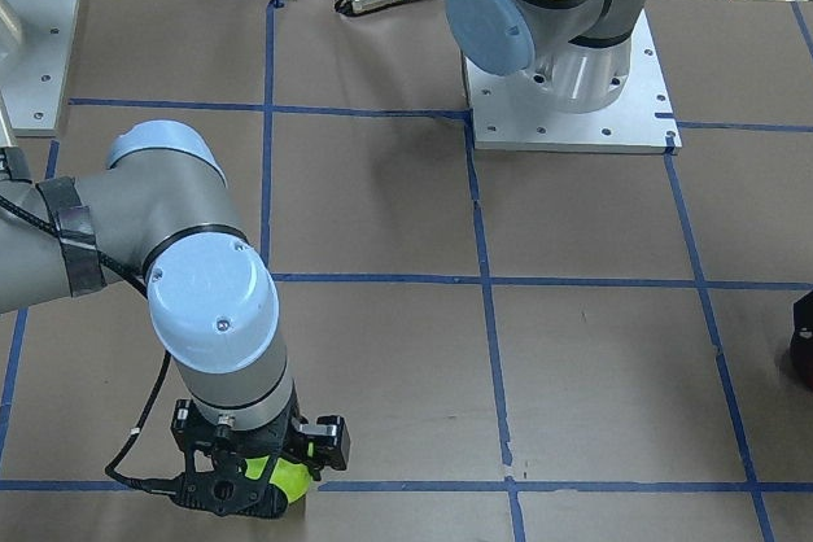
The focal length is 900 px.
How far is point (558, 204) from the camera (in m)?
1.046
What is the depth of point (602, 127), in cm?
109.1
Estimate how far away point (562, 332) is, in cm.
95.4
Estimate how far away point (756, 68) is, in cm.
116.5
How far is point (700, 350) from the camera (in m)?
0.950
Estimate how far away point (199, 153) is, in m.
0.624
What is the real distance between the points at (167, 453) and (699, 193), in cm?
67.9
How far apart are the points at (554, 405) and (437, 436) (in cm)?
12.5
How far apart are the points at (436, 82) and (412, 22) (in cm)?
10.0
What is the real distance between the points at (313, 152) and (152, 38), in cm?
27.7
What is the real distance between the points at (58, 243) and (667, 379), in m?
0.639
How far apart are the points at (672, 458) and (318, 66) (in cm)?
63.5
